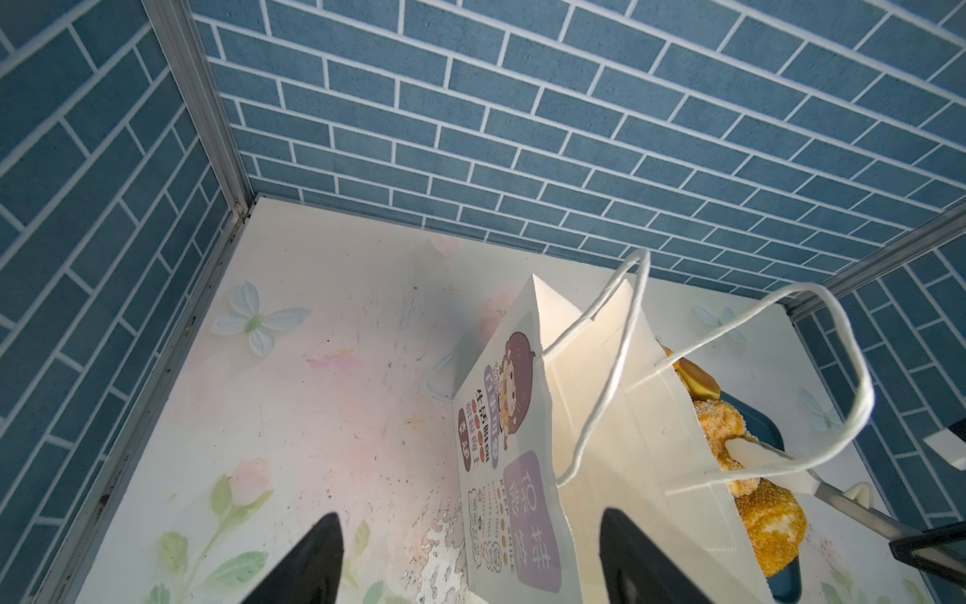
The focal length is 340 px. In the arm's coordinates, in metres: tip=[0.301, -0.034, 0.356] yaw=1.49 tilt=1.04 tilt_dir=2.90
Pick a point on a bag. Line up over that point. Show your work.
Bag: pixel (531, 550)
Where the gripper would land: (386, 551)
Error right in the picture ≈ 0.079 m
Error up in the picture ≈ -0.004 m
Picture right, in the arm's axes = (cos(yaw), sin(yaw)) = (cos(1.49), sin(1.49)) = (0.081, 0.997)
Picture up, in the arm's axes = (-sin(yaw), cos(yaw)) = (-0.997, 0.081)
Move = error right × picture right + error up × picture up = 0.079 × (0.081, 0.997) + (-0.004) × (-0.997, 0.081) = (0.010, 0.078) m
Goal = tip + move = (0.301, -0.034) + (0.010, 0.078) = (0.311, 0.044) m
Length of the move = √(0.010² + 0.078²) = 0.079 m
Lined up before the move (within 0.02 m)? 0.079 ≥ 0.02, so no
